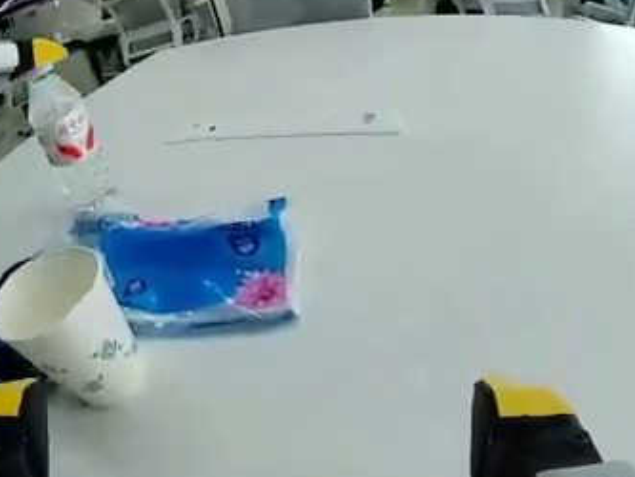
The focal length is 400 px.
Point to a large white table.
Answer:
(597, 182)

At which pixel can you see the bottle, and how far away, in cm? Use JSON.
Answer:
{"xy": [63, 134], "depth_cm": 31.3}

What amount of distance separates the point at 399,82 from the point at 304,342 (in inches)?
16.96

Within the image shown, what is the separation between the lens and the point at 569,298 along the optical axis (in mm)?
234

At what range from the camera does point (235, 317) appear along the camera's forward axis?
0.840 feet

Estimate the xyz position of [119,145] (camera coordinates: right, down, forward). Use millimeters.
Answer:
(-285, -134, 522)

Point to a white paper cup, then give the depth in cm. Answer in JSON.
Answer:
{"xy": [73, 321], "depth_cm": 16.6}

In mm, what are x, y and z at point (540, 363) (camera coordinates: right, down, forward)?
(135, 74, 205)

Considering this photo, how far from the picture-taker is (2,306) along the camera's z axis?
18.3cm

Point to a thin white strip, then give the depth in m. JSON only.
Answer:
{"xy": [283, 128], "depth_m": 0.470}

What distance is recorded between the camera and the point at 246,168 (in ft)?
1.344

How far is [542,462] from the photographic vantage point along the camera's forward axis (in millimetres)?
65

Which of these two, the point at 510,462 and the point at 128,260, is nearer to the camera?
the point at 510,462

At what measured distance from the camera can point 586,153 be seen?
353 millimetres

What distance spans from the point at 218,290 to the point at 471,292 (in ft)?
0.558

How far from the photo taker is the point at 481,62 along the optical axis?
1.902ft

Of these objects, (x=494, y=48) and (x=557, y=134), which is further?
(x=494, y=48)

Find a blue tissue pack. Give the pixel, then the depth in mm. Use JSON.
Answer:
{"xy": [197, 264], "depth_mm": 275}

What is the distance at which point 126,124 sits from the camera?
1.926ft

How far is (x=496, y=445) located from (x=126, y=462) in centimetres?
19.8

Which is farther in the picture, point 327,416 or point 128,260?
point 128,260

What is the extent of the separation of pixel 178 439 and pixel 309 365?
0.286ft
